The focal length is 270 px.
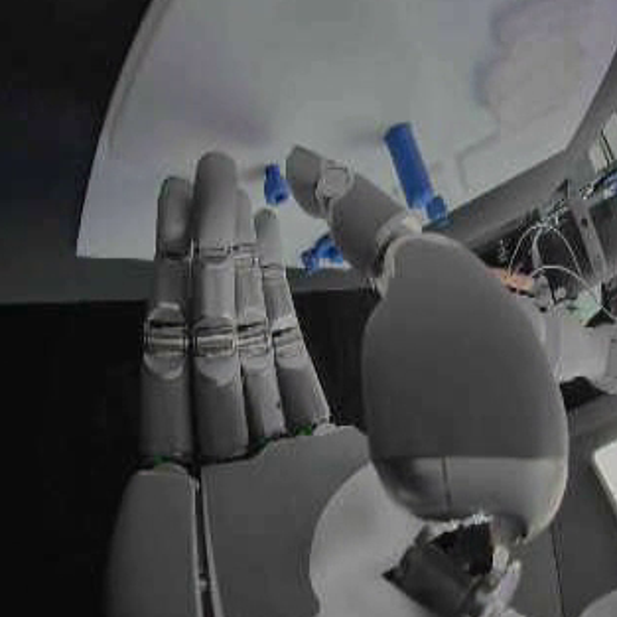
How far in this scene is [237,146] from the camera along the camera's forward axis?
0.402 ft

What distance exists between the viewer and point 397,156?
0.127 metres

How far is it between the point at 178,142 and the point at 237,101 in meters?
0.032

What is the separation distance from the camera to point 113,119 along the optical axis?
8.0 centimetres

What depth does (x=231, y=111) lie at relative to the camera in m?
0.101

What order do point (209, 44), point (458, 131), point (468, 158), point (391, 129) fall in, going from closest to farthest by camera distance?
point (209, 44), point (391, 129), point (458, 131), point (468, 158)

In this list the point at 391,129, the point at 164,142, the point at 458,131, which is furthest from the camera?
the point at 458,131

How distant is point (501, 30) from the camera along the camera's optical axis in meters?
0.080

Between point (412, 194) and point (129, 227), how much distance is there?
17.1cm

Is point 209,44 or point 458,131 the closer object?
point 209,44

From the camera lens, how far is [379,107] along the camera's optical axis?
124mm

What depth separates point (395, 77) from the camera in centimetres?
10.7

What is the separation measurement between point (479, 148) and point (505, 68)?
9.1 centimetres

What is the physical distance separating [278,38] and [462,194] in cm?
29.0

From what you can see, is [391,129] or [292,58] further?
[391,129]

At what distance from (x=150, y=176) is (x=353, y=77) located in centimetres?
10.8

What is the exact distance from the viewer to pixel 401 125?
0.127m

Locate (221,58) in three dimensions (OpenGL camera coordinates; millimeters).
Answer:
(-34, 71, -77)

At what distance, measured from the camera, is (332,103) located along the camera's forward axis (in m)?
0.114

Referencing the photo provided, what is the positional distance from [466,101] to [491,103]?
26mm

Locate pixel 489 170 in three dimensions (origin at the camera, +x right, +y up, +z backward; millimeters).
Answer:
(204, 123, -237)

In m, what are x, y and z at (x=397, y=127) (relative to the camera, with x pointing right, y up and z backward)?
(0.049, 0.081, -0.128)

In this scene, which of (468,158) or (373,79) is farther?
(468,158)
